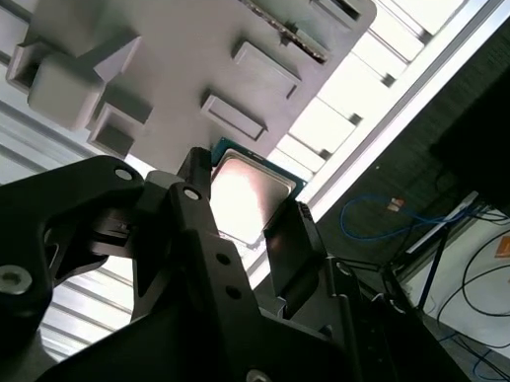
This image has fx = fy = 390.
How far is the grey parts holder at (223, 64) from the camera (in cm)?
30.0
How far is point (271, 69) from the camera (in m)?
0.30
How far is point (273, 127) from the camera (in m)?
0.34
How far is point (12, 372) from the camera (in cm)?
6.1
